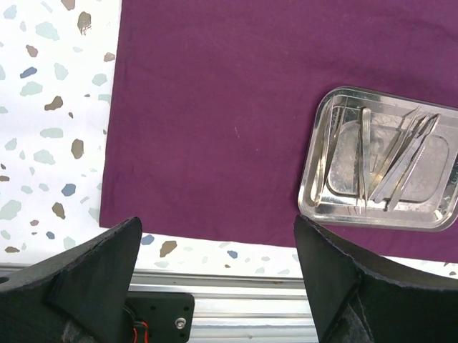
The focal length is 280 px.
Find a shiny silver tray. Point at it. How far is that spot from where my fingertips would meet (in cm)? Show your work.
Where the fingertips would meet: at (218, 219), depth ≈ 14.8 cm
Shiny silver tray: at (426, 206), depth ≈ 38.0 cm
Forward = object depth − fingertip depth = 38.0 − 14.8 = 23.2 cm
Right of the fingertips ≈ 27.4 cm
Down from the fingertips ≈ 2.1 cm
Total distance = √(forward² + right² + down²) = √(23.2² + 27.4² + 2.1²) = 36.0 cm
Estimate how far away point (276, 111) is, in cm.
30.8
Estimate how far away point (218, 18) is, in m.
0.274
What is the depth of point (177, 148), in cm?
29.9
